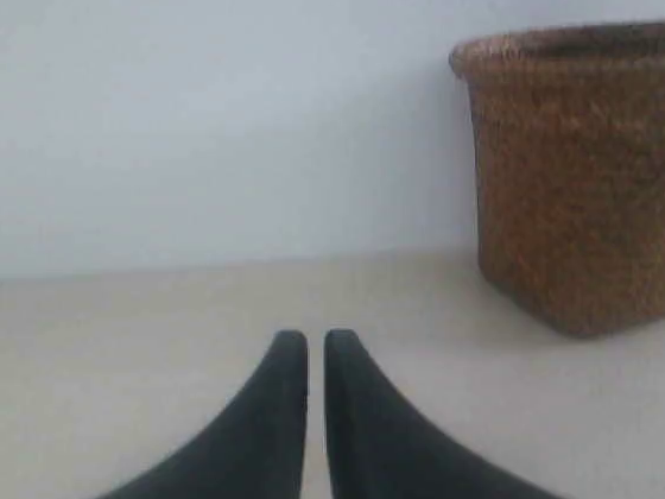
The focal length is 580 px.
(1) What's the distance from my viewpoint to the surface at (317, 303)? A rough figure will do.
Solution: 61 cm
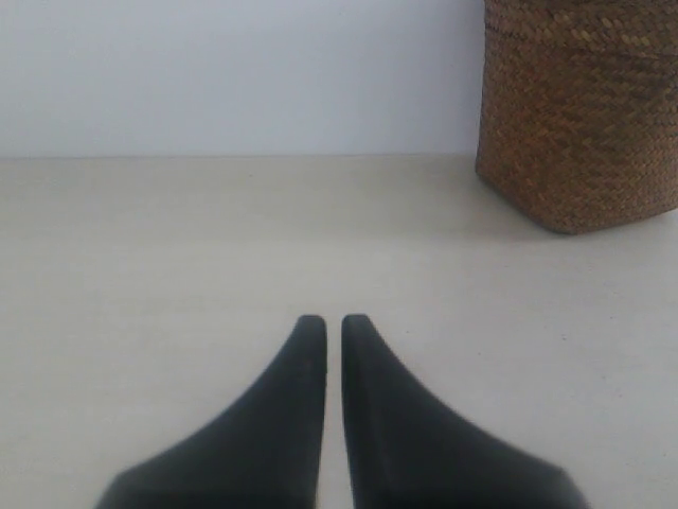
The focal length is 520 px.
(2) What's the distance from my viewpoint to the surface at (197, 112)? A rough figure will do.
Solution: 65 cm
